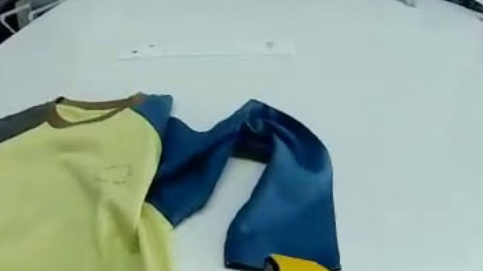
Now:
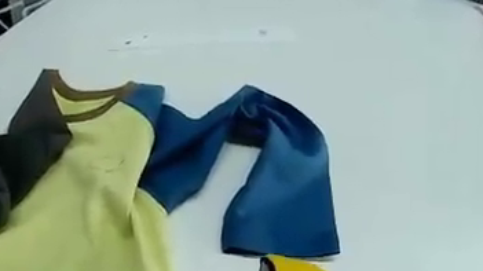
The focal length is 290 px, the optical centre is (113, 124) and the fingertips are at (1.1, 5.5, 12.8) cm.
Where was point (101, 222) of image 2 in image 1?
[108, 234]
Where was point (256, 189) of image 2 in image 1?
[260, 205]
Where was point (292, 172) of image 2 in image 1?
[296, 189]
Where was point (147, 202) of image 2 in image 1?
[154, 217]
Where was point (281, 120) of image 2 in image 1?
[286, 135]
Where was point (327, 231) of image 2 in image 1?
[328, 249]
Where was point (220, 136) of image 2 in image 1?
[226, 151]
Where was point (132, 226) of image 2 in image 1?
[138, 240]
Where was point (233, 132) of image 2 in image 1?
[238, 147]
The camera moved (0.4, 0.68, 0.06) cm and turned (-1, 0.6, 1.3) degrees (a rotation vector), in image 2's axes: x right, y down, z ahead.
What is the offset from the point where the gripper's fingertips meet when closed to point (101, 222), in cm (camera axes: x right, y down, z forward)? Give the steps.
In image 1: (108, 234)
Lens distortion: small
Without the rotation = (108, 234) rotated by (1, -0.6, -1.3) degrees = (107, 228)
Disparity in x = 107 - 101 = 6 px, too small to triangulate
Estimated depth: about 21.4 cm
Right of the camera: about -1.0 cm
Down from the camera: about 7.5 cm
From the fingertips = (right, down, depth) - fingertips = (-1.0, 7.5, 21.4) - (1.1, 5.5, 12.8) = (-2.1, 2.0, 8.6) cm
Is that point where the fingertips would close? no
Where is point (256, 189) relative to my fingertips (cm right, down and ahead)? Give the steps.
In image 1: (260, 205)
Lens distortion: too large to triangulate
Estimated depth: about 19.4 cm
Right of the camera: about 10.6 cm
Down from the camera: about 4.8 cm
From the fingertips = (right, down, depth) - fingertips = (10.6, 4.8, 19.4) - (1.1, 5.5, 12.8) = (9.5, -0.7, 6.6) cm
Is that point where the fingertips would close? no
